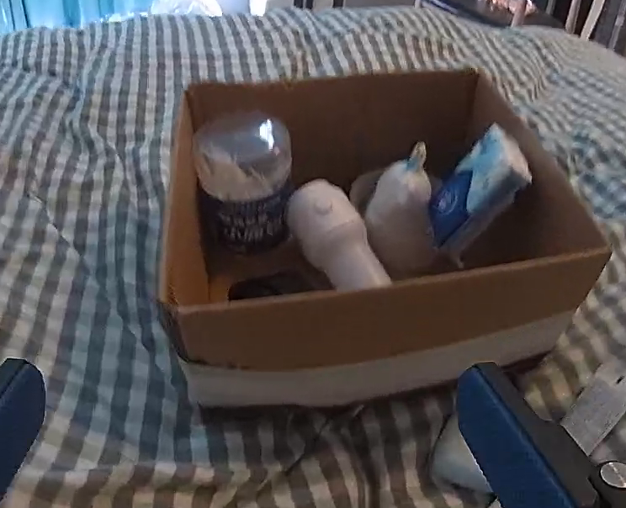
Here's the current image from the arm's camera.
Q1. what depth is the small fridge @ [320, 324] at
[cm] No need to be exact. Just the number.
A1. no small fridge in this image

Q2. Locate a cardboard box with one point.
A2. [396, 308]

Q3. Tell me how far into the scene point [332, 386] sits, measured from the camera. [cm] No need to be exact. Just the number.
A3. 25

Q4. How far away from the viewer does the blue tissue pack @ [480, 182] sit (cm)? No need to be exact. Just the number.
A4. 29

